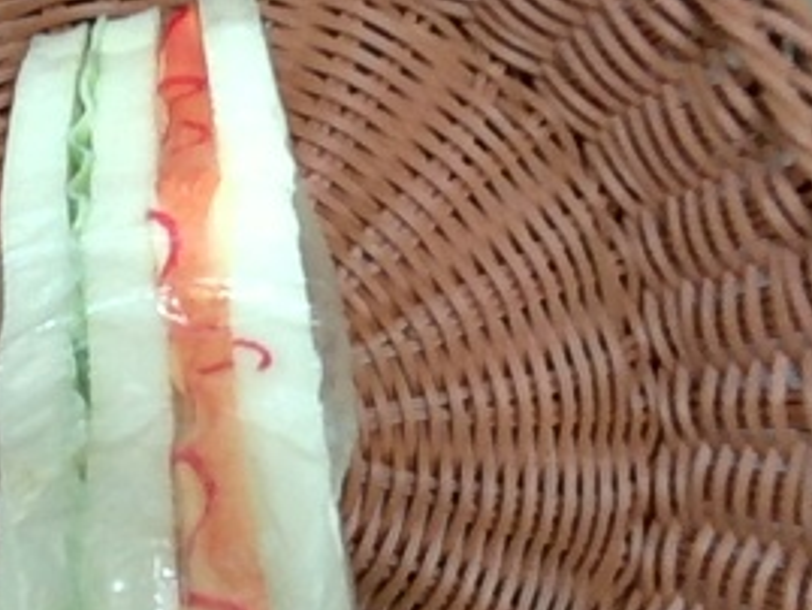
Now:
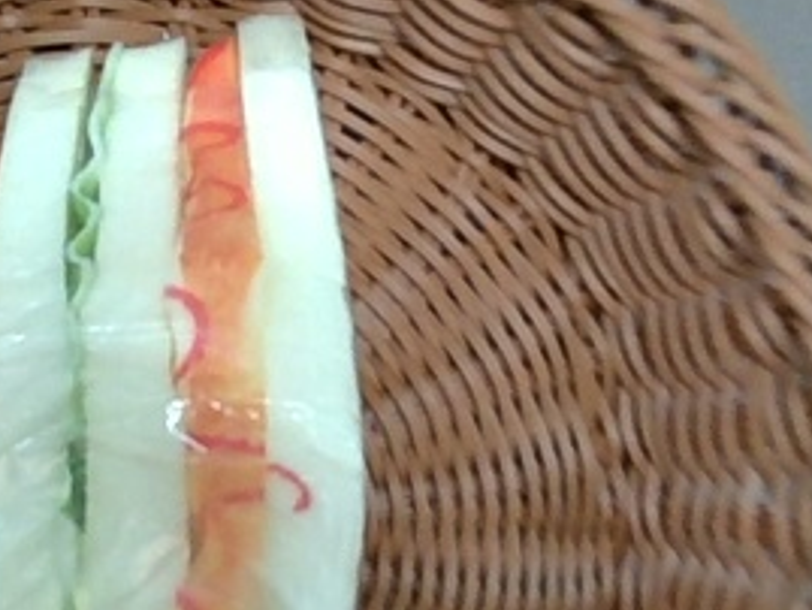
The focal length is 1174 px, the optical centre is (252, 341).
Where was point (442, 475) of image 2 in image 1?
[476, 378]
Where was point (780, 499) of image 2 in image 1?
[808, 377]
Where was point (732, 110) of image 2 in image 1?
out of view
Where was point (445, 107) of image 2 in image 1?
[459, 19]
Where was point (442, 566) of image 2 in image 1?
[480, 469]
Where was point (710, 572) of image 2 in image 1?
[743, 458]
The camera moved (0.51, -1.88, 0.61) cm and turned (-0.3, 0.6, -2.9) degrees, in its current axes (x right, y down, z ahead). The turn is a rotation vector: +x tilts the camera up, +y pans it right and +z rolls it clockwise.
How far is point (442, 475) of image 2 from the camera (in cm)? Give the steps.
Same point in image 1: (476, 378)
Lens distortion: small
Corrected for the turn = (476, 378) rotated by (0.3, -0.6, 2.9) degrees = (461, 383)
Disparity in y = 383 - 475 = -92 px
Pixels from centre = 383 - 341 = 42 px
Depth = (focal length * move down - pixels from centre * move ahead) / disparity = (1174 * (-1.88) - 42 * 0.61) / (-92) = (-2207.12 - 25.62) / (-92) = -2232.74 / (-92) = 24.3 cm
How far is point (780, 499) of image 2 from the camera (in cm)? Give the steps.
Same point in image 1: (808, 377)
Lens distortion: small
Corrected for the turn = (808, 377) rotated by (0.3, -0.6, 2.9) degrees = (791, 398)
Disparity in y = 398 - 499 = -101 px
Pixels from centre = 398 - 341 = 57 px
Depth = (focal length * move down - pixels from centre * move ahead) / disparity = (1174 * (-1.88) - 57 * 0.61) / (-101) = (-2207.12 - 34.77) / (-101) = -2241.89 / (-101) = 22.2 cm
